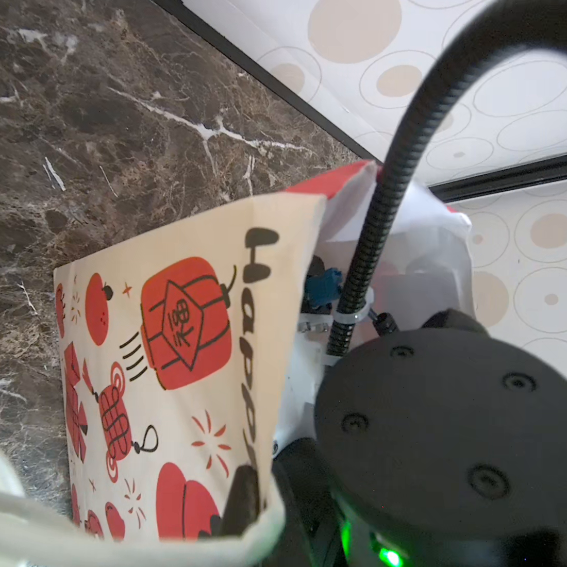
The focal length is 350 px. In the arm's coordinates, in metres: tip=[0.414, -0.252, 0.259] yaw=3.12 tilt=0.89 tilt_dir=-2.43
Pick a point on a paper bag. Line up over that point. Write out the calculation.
Paper bag: pixel (172, 366)
Going straight down, the gripper lands at: (148, 428)
Gap right in the image: about 0.000 m
Gap up in the image: about 0.025 m
Image right, in the arm's axes = (cos(yaw), sin(yaw)) = (cos(3.12), sin(3.12)) = (-1.000, 0.022)
Image up, in the arm's axes = (-sin(yaw), cos(yaw)) = (-0.022, -1.000)
Move = gap right * image right + gap up * image up = 0.000 * (-1.000, 0.022) + 0.025 * (-0.022, -1.000) = (-0.001, -0.025) m
New position = tip + move = (0.414, -0.252) + (-0.001, -0.025) = (0.413, -0.277) m
Distance to move = sqrt((-0.001)^2 + (-0.025)^2) = 0.025 m
Lined up before moving (within 0.02 m)? 0.025 >= 0.02, so no
